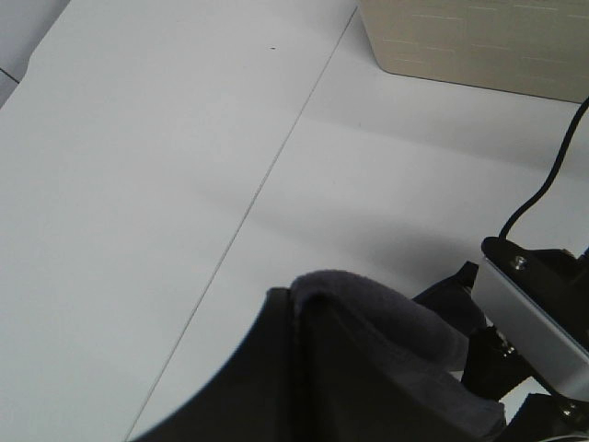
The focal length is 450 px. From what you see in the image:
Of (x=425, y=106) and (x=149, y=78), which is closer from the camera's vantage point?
(x=425, y=106)

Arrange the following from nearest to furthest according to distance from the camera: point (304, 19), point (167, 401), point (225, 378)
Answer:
1. point (225, 378)
2. point (167, 401)
3. point (304, 19)

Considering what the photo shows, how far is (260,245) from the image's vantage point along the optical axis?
555 mm

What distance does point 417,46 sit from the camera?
51.8 cm

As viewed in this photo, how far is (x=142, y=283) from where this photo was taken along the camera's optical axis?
588 mm

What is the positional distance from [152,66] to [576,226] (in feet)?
2.095

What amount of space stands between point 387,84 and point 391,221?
190mm

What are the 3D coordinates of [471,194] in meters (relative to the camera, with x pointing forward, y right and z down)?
(0.497, 0.195, -0.007)

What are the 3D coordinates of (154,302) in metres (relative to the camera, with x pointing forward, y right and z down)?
(0.571, -0.173, 0.127)

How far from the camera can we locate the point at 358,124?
57.8 centimetres

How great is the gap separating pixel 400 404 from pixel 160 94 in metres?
0.713

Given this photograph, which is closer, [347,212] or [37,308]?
[347,212]

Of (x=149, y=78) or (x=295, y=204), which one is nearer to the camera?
(x=295, y=204)

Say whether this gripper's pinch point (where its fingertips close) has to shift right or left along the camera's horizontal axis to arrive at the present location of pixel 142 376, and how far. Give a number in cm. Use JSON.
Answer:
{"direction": "left", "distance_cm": 17.6}

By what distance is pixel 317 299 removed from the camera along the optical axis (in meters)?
0.108

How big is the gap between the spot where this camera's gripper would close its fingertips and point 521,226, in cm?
41.9

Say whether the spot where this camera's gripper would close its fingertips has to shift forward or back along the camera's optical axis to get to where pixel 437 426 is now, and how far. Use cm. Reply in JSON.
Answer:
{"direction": "back", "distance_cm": 5.9}

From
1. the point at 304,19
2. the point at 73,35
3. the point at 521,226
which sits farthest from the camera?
the point at 73,35

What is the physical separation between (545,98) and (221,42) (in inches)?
18.33

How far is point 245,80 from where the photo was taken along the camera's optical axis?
671mm

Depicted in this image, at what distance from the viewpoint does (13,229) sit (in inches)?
27.57

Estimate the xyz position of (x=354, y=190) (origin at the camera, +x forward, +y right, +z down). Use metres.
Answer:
(0.544, 0.074, -0.013)

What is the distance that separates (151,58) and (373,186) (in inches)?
17.81

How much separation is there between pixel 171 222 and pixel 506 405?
435mm

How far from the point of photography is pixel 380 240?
1.671 ft

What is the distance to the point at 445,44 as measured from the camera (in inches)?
19.49

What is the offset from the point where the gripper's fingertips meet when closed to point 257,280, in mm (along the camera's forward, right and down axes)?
(418, -42, 62)
